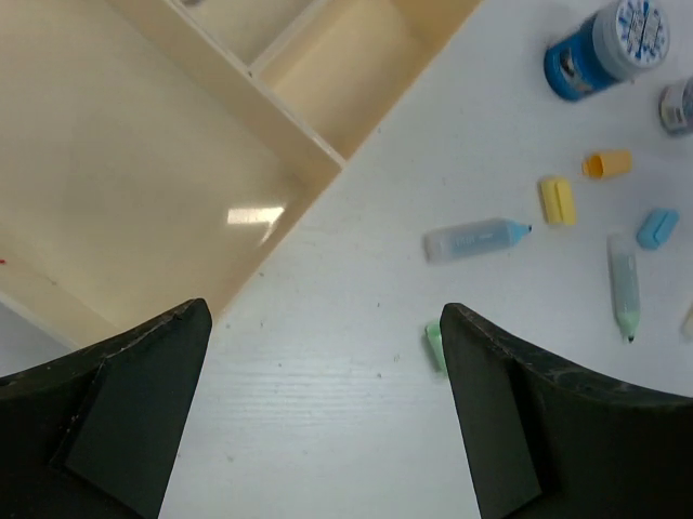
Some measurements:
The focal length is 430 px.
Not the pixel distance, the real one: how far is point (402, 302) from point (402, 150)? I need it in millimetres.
roughly 122 millimetres

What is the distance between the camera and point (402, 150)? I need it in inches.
Roughly 13.5 inches from the viewpoint.

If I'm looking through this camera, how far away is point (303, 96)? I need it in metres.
0.315 metres.

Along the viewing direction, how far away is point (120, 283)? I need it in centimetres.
Approximately 27.4 centimetres.

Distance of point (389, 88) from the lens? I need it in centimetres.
Looks like 33.7 centimetres.

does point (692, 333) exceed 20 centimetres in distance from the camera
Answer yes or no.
yes

